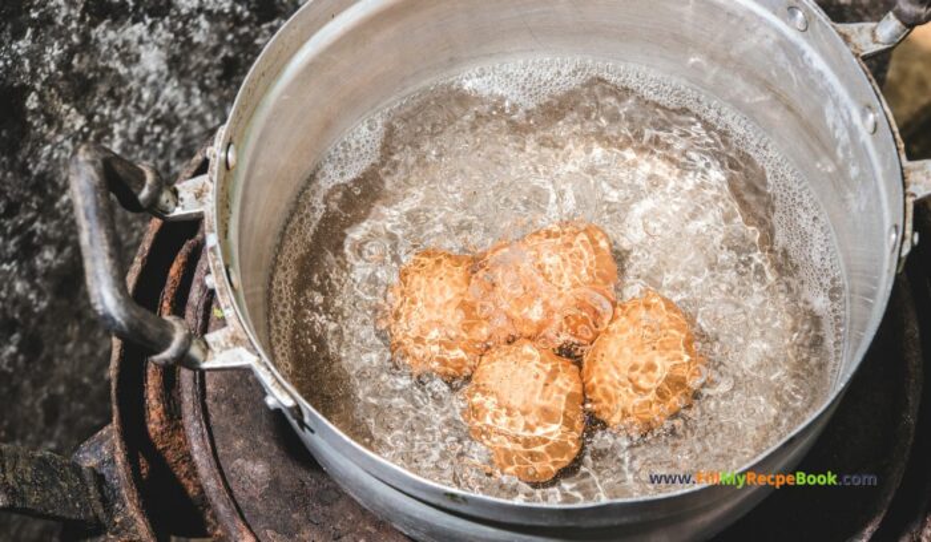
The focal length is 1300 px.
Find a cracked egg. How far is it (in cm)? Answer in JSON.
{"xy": [548, 286], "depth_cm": 54.3}
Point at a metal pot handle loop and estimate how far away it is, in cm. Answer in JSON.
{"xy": [105, 253], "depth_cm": 44.7}
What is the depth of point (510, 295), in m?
0.546
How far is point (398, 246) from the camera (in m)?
0.604
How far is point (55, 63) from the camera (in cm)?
69.2
